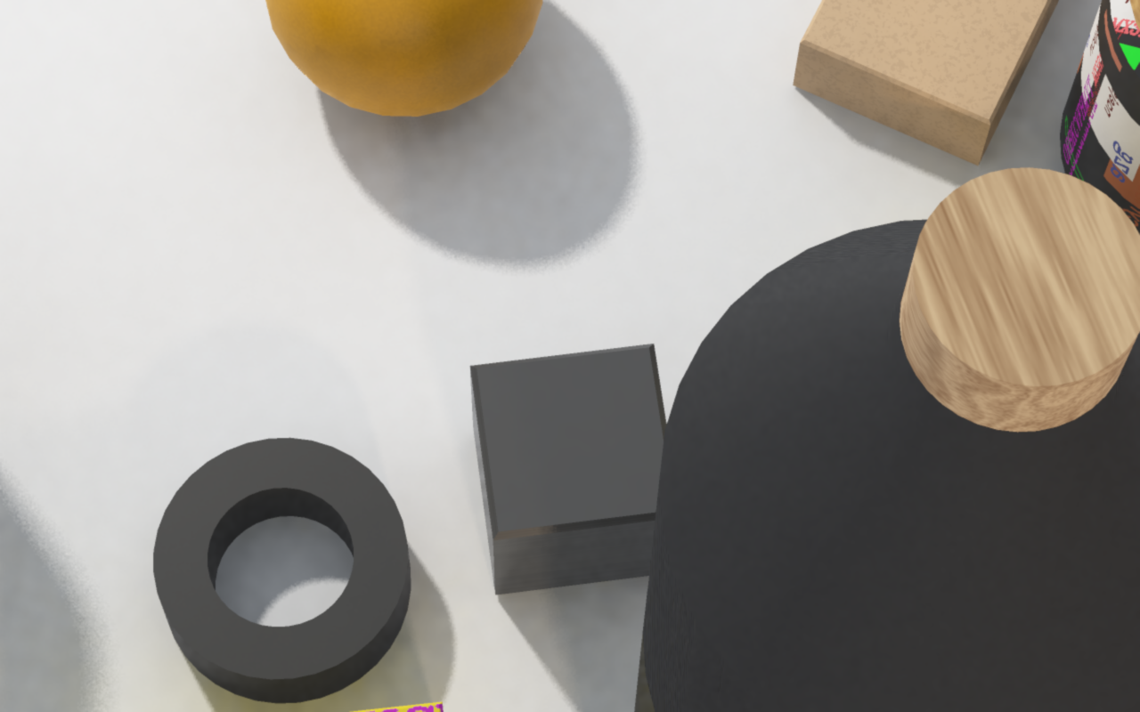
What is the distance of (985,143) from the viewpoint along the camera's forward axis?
73.4 cm

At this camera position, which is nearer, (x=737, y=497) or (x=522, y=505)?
(x=737, y=497)

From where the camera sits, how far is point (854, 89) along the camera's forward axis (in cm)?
73.9

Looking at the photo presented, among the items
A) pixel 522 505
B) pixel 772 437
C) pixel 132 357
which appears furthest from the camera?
pixel 132 357

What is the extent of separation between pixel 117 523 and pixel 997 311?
0.355 meters

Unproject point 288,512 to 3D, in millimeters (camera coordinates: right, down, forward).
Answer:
(-63, 35, 708)

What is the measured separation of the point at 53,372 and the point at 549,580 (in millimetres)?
126

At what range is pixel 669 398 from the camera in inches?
28.42

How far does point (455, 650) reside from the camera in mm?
699

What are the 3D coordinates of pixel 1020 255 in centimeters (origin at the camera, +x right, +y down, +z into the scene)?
(5.7, -1.3, 39.5)

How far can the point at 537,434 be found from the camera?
0.675 meters

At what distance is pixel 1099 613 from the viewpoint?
0.435 m

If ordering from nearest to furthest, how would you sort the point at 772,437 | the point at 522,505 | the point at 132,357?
1. the point at 772,437
2. the point at 522,505
3. the point at 132,357

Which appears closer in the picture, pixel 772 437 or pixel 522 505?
pixel 772 437

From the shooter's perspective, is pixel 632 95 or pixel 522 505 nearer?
pixel 522 505

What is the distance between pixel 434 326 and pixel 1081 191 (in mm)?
343

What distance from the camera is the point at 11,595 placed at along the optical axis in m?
0.702

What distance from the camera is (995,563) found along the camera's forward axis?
16.68 inches

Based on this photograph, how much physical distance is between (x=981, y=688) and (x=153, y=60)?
371 mm

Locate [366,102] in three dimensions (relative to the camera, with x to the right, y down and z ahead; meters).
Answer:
(-0.047, -0.058, 0.720)

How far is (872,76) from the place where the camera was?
73.0cm

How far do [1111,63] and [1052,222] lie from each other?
0.961 ft

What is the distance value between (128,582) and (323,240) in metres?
0.094
